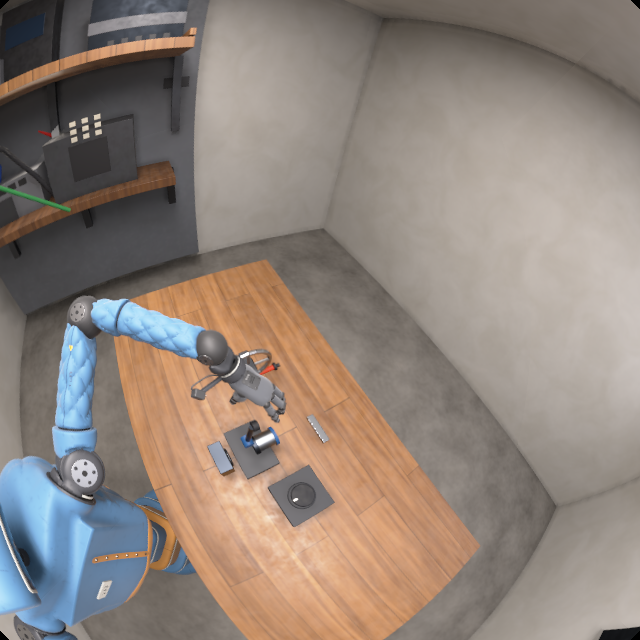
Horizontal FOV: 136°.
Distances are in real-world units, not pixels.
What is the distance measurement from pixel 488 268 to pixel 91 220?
315.2 cm

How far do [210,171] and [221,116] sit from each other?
537 millimetres

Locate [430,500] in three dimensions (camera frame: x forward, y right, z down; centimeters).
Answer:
(90.9, 47.6, 77.8)

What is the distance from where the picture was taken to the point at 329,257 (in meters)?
3.122

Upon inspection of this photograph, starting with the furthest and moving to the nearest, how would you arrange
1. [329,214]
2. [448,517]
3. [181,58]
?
[329,214] > [181,58] > [448,517]

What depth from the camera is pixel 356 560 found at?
2.343 ft

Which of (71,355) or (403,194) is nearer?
(71,355)

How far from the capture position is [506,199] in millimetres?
1522

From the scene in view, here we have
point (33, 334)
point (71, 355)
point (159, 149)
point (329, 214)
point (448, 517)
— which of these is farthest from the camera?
point (329, 214)

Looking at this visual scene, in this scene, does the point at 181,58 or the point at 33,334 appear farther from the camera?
the point at 33,334

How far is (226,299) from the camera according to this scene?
1383mm

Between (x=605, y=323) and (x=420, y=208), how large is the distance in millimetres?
1856

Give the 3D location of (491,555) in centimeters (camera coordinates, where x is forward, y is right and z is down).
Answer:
(125.3, 139.2, 191.2)

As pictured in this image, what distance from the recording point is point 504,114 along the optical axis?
121.4cm

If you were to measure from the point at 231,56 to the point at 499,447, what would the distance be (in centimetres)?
410.8

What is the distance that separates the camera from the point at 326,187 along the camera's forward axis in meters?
3.005

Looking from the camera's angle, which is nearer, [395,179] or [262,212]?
[395,179]

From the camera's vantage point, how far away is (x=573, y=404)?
141.1cm

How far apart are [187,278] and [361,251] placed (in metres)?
1.963

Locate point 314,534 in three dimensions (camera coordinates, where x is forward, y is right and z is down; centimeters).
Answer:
(76.6, -2.0, 78.5)

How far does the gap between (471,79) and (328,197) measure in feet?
7.243

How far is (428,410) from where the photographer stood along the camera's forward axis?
207.9 cm

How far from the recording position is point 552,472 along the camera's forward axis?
1.597 meters
